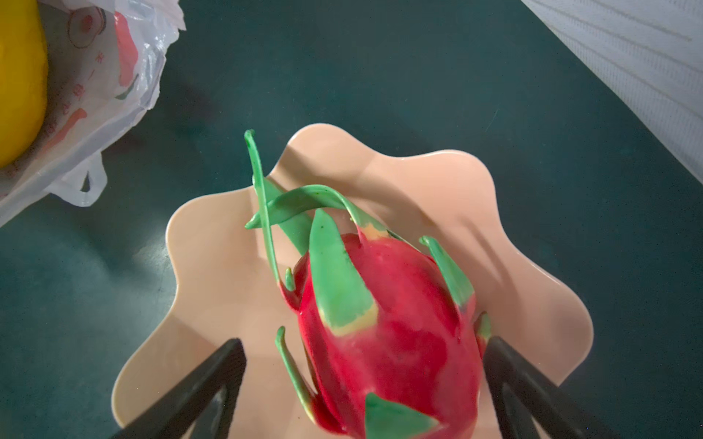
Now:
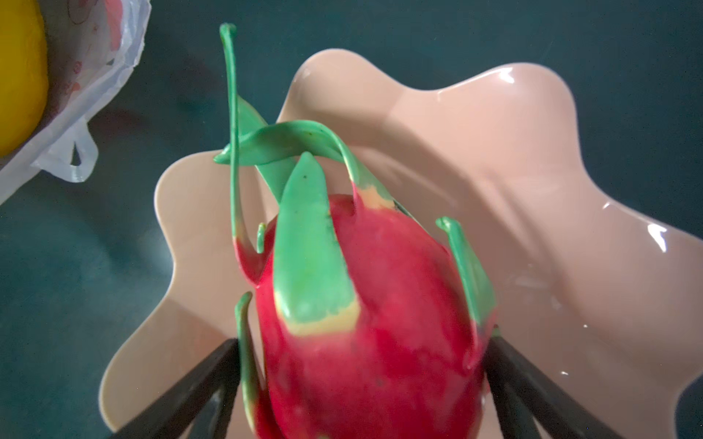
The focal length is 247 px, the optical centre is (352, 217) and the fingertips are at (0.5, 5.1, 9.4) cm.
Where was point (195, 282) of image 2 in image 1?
[193, 298]
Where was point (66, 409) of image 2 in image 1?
[51, 414]
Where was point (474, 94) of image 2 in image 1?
[427, 165]
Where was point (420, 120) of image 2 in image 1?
[390, 174]
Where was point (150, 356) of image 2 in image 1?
[153, 362]
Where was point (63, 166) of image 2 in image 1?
[73, 192]
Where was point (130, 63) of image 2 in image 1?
[144, 105]
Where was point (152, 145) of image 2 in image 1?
[150, 167]
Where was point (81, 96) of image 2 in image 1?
[96, 130]
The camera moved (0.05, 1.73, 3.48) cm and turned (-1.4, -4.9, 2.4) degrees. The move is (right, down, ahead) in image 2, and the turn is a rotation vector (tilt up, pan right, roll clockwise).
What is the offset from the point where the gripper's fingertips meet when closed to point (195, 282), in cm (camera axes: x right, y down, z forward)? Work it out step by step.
Match in image 1: (193, 298)
Lens distortion: small
Corrected for the turn = (193, 298) rotated by (1.4, 4.9, -2.4) degrees = (226, 293)
Parallax in x = 226 − 195 = 31 px
Pixels from centre = 226 − 352 = -126 px
Depth = (focal length × move right − pixels from centre × move ahead) ÷ parallax = (247 × 0.05 − (-126) × 3.48) ÷ 31 = (12.35 − (-438.48)) ÷ 31 = 450.83 ÷ 31 = 14.5 cm
Right of the camera ≈ -9.3 cm
Down from the camera ≈ 3.6 cm
Offset = (right, down, depth) − fingertips = (-9.3, 3.6, 14.5) − (0.5, 5.1, 9.4) = (-9.8, -1.5, 5.1) cm
Would the fingertips close on that exact spot? no
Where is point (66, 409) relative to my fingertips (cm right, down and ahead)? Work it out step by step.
Match in image 1: (51, 414)
Lens distortion: small
Corrected for the turn = (51, 414) rotated by (1.4, 4.9, -2.4) degrees = (110, 398)
Parallax in x = 110 − 66 = 44 px
Pixels from centre = 110 − 352 = -242 px
Depth = (focal length × move right − pixels from centre × move ahead) ÷ parallax = (247 × 0.05 − (-242) × 3.48) ÷ 44 = (12.35 − (-842.16)) ÷ 44 = 854.51 ÷ 44 = 19.4 cm
Right of the camera ≈ -22.6 cm
Down from the camera ≈ 14.1 cm
Offset = (right, down, depth) − fingertips = (-22.6, 14.1, 19.4) − (0.5, 5.1, 9.4) = (-23.1, 9.0, 10.0) cm
Would the fingertips close on that exact spot? no
